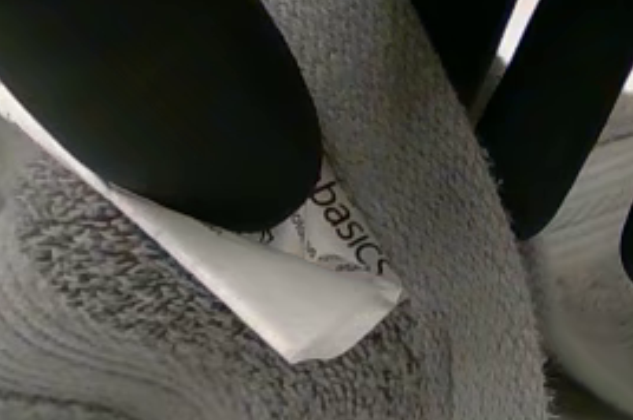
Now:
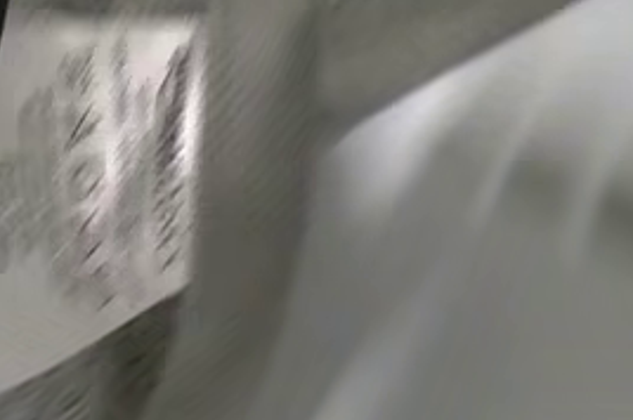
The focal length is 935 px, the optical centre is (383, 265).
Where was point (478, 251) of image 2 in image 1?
out of view
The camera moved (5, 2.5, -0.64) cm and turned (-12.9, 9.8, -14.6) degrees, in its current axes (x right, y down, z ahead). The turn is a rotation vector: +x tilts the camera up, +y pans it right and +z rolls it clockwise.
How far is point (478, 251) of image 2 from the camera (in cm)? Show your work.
Same point in image 1: out of view, so can't triangulate
Depth by eye ≈ 23.4 cm
